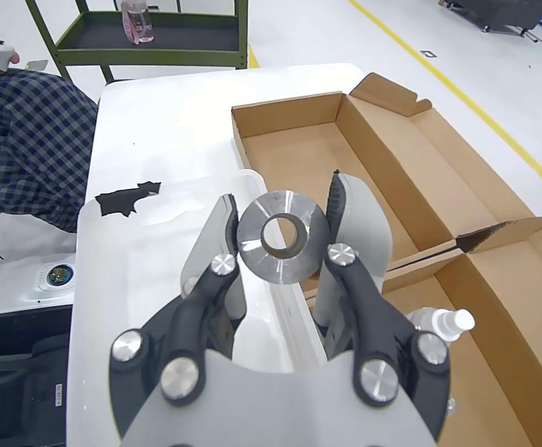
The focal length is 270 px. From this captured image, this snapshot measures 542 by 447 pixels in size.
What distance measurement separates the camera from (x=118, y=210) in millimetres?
304

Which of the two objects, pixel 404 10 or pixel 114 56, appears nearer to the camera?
pixel 114 56

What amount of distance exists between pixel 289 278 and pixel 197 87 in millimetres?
564

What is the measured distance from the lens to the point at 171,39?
99.8 cm

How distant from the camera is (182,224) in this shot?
1.198 ft

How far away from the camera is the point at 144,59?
0.88 meters

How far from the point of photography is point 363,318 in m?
0.07

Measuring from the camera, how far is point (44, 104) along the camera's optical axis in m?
0.50

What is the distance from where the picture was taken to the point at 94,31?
976 mm

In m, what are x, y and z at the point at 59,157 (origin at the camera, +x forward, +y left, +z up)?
(0.550, 0.437, 0.135)

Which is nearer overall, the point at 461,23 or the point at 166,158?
the point at 166,158

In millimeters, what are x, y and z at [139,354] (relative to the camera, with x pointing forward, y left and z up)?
(73, 34, -34)

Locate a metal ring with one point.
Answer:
(282, 238)

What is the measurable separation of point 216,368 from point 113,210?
293 millimetres

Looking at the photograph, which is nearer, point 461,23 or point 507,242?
point 507,242

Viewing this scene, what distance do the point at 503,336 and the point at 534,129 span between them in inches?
82.65

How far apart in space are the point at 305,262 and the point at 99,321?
266 mm

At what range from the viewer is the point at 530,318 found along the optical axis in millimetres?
279
